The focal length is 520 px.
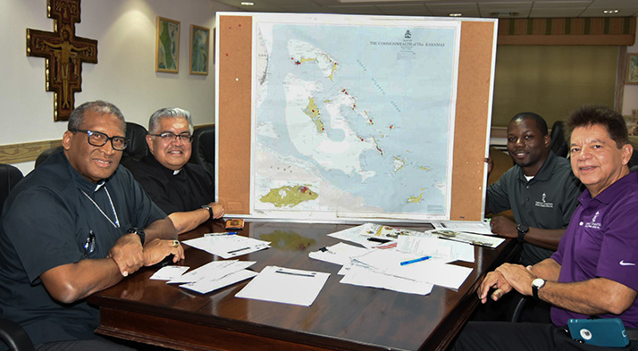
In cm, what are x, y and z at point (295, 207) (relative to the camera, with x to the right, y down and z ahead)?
(-11, 15, 247)

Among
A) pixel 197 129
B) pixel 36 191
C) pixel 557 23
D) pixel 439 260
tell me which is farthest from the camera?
pixel 557 23

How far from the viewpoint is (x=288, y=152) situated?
8.01ft

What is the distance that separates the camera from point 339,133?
2.44 m

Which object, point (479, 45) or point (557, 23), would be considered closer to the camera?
point (479, 45)

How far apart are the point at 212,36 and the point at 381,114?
544 cm

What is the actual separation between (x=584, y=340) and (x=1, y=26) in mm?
4273

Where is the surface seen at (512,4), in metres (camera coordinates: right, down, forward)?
(2.52, -2.23, 6.85)

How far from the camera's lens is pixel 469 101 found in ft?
8.00

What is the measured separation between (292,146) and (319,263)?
0.76 m

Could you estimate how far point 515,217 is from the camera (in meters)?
2.74

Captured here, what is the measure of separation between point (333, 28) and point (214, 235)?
1092 millimetres

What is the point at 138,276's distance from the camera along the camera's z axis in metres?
1.68

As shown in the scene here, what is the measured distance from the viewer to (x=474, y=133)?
2.45m

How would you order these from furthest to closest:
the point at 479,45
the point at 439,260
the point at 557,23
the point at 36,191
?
the point at 557,23, the point at 479,45, the point at 439,260, the point at 36,191

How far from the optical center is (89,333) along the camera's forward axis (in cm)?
169

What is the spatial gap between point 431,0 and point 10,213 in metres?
6.11

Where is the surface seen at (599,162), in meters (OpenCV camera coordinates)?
(0.94, -0.04, 1.77)

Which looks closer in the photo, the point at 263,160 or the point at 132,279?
the point at 132,279

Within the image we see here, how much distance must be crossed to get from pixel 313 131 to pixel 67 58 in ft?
10.2

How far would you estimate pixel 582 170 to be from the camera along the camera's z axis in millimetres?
1799

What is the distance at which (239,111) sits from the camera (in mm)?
2440

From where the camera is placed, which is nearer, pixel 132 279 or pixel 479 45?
pixel 132 279
